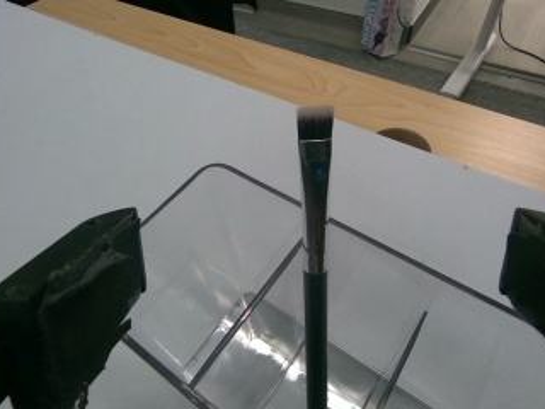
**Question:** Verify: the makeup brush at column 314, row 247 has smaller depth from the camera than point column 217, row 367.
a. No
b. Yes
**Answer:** b. Yes

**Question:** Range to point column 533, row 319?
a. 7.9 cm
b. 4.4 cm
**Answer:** a. 7.9 cm

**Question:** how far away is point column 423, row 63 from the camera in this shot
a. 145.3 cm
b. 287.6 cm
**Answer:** a. 145.3 cm

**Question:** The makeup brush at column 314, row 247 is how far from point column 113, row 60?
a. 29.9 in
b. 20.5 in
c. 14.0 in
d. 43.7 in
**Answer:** c. 14.0 in

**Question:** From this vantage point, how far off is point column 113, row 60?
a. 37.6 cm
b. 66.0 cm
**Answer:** a. 37.6 cm

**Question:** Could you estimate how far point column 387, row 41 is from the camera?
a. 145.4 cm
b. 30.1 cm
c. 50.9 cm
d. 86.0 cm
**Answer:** a. 145.4 cm

